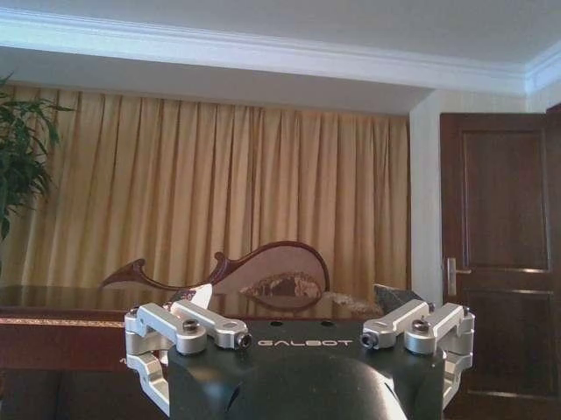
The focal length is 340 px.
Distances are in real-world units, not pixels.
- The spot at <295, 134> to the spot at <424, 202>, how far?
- 1.32 m
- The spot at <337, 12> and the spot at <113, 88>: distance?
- 1.95 m
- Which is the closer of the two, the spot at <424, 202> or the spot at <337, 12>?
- The spot at <337, 12>
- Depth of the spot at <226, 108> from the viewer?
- 3.18 m
